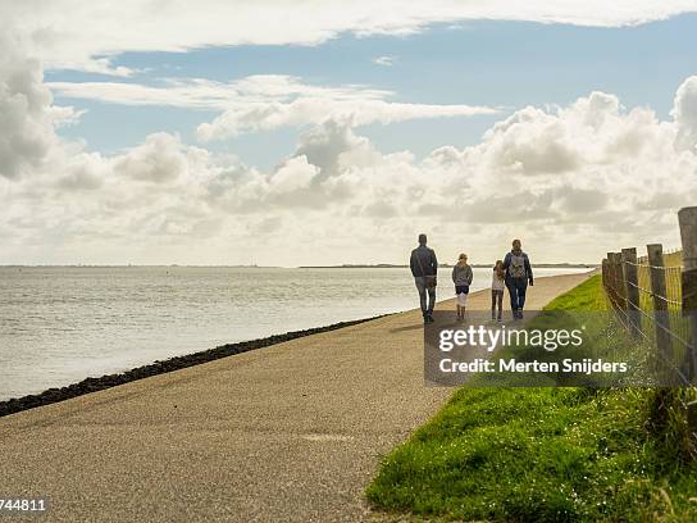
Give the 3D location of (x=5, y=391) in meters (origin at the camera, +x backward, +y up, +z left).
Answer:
(-23.27, -3.46, 9.12)

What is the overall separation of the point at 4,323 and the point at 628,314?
49979 millimetres

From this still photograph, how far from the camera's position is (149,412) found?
12.0m

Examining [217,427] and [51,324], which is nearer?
[217,427]

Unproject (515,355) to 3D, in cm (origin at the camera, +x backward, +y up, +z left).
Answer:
(-1341, -145, -257)

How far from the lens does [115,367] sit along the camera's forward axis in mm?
27434

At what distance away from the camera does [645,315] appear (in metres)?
11.0

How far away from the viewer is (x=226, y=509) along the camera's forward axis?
6822 millimetres

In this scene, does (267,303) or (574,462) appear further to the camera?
(267,303)

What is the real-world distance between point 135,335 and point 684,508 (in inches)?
1514

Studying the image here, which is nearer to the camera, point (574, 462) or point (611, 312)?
point (574, 462)

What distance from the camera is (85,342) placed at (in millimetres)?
38757

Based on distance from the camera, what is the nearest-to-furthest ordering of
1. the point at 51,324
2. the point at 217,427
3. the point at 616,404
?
the point at 616,404
the point at 217,427
the point at 51,324

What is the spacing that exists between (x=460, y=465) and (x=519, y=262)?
583 inches

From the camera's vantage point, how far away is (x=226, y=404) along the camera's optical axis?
483 inches

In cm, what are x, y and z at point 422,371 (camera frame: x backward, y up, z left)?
(-1437, -181, -121)

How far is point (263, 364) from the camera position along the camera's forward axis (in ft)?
57.2

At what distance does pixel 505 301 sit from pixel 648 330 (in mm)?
23673

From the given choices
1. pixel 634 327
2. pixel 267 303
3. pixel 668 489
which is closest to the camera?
pixel 668 489

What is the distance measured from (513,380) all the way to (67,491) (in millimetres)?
5905

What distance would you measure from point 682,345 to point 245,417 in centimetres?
555

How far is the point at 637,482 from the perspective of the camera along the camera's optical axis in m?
6.12

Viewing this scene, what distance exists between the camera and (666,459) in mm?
6490
